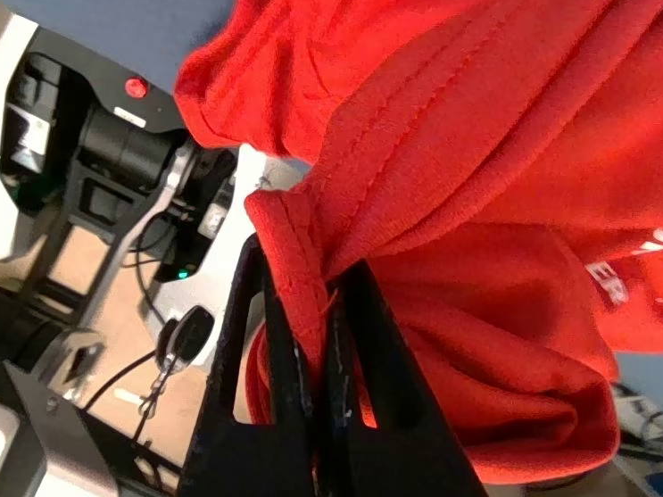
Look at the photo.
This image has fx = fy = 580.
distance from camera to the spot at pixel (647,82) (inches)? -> Around 7.1 inches
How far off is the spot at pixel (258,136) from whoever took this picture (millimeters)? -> Around 247 millimeters
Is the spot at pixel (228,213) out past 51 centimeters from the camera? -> Yes
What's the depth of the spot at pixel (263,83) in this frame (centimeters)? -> Around 23.4 centimeters
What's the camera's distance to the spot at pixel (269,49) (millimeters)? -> Around 229 millimeters
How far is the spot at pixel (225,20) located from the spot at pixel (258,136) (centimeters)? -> Around 5.8 centimeters
